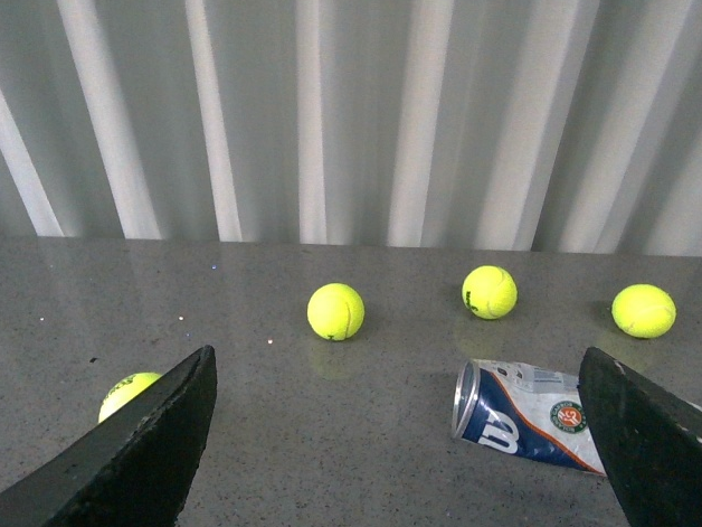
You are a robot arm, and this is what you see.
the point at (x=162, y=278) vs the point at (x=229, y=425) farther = point at (x=162, y=278)
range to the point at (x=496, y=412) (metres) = 0.364
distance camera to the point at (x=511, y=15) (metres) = 0.583
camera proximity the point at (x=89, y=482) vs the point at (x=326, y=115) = point at (x=89, y=482)
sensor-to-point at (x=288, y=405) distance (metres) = 0.443
